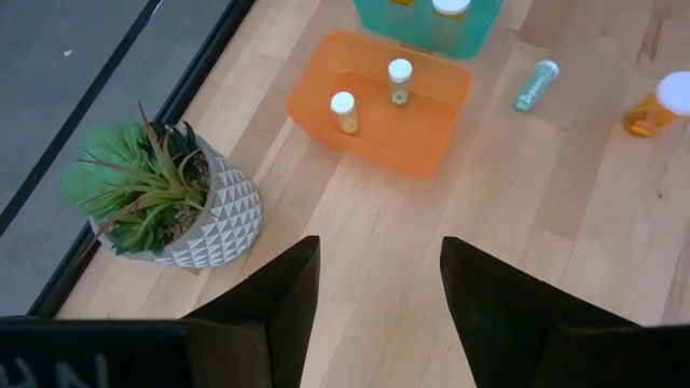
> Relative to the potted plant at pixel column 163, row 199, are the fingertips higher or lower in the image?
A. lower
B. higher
A. lower
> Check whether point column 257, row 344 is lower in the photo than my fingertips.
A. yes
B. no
A. yes
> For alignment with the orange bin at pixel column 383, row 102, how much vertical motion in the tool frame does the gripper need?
up 1.5 centimeters
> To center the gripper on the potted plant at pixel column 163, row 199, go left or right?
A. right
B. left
B. left
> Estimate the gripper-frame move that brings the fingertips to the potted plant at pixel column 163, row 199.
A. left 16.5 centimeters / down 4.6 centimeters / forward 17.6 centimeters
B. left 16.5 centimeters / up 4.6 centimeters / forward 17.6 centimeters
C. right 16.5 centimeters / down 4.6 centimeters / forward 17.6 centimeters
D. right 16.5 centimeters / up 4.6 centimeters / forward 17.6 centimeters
A. left 16.5 centimeters / down 4.6 centimeters / forward 17.6 centimeters
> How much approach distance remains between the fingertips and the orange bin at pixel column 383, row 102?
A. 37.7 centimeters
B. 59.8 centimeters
A. 37.7 centimeters
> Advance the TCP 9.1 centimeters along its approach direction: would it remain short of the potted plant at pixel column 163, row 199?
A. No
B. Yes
B. Yes
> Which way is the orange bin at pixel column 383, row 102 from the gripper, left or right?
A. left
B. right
B. right
